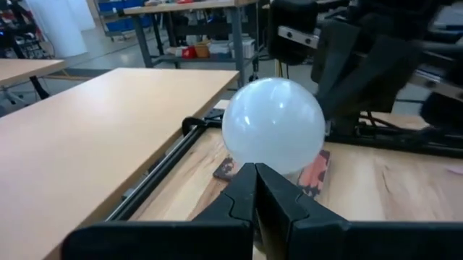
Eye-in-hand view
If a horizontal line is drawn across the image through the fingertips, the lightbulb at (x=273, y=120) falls above it.
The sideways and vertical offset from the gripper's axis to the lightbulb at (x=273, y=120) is 10 mm to the right and 21 mm up.
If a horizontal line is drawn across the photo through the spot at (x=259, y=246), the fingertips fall above it.
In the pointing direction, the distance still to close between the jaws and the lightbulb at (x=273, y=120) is 16 mm.
